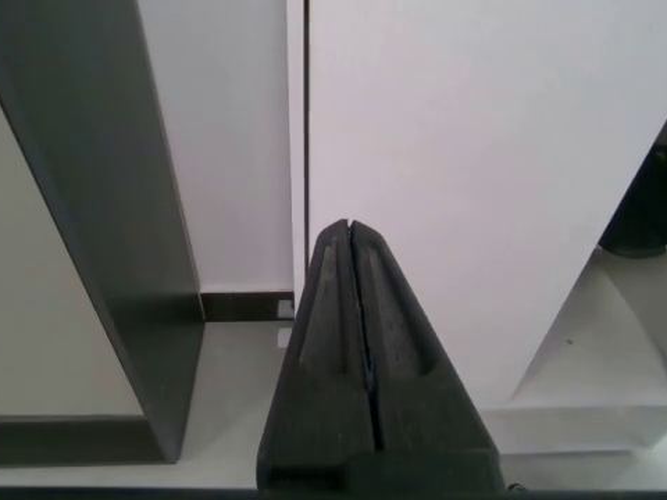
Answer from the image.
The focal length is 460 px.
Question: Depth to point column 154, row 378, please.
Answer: 48.4 cm.

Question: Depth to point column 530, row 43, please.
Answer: 25.3 cm.

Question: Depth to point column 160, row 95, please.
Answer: 50.8 cm.

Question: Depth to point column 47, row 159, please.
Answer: 28.1 cm.

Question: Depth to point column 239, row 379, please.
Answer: 67.1 cm.

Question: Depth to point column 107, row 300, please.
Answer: 36.6 cm.

